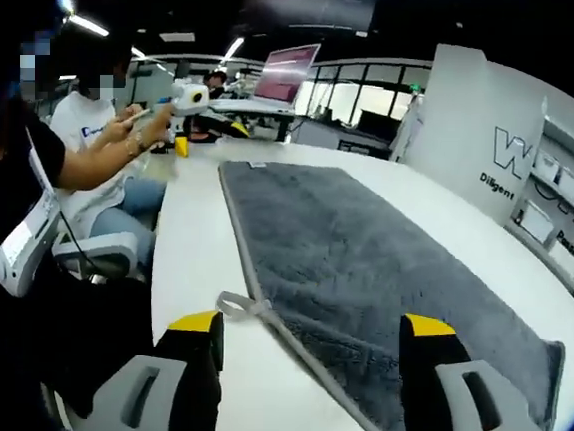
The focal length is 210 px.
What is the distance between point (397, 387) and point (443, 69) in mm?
3331

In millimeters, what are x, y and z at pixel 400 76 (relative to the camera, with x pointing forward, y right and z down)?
(3025, 2115, -2744)

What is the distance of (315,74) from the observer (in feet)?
17.14

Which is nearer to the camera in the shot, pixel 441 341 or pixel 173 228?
pixel 441 341

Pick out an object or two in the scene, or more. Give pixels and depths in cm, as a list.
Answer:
- towel (375, 271): 22.0 cm
- open laptop (285, 76): 63.0 cm
- desk (190, 241): 21.6 cm

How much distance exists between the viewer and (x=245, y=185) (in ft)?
1.18

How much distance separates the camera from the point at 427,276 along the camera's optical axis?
0.23 meters

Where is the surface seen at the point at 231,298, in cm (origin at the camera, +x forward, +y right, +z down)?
(16.2, -4.7, 6.8)

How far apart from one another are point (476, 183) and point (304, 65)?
2.55m

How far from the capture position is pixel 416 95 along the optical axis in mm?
2079

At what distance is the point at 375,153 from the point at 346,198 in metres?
2.55

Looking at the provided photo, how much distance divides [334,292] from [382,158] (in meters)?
2.86

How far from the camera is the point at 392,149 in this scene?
2444 millimetres

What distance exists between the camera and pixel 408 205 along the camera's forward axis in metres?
0.47

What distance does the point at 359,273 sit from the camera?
0.699 feet

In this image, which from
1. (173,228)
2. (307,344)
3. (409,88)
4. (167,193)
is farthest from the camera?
(409,88)

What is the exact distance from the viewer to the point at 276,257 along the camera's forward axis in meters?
0.22

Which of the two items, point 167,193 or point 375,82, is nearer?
point 167,193
